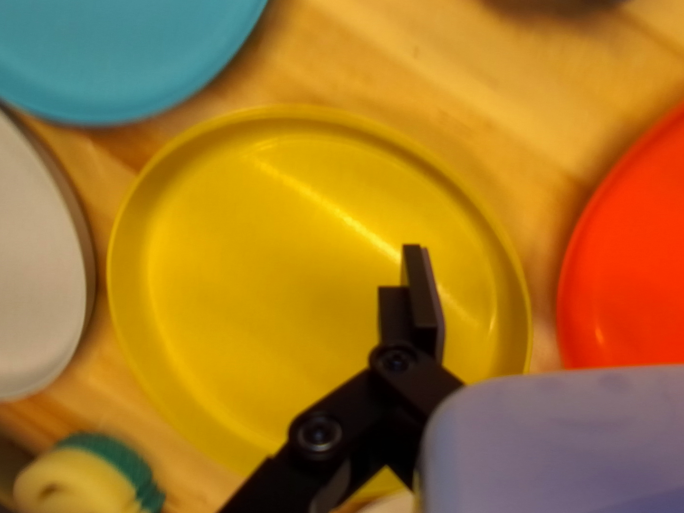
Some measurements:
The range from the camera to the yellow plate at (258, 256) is 30.5 centimetres.
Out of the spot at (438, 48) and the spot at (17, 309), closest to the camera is the spot at (438, 48).
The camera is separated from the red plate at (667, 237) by 24.4 centimetres.
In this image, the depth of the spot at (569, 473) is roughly 6.2 centimetres.
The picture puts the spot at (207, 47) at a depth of 27.2 centimetres.
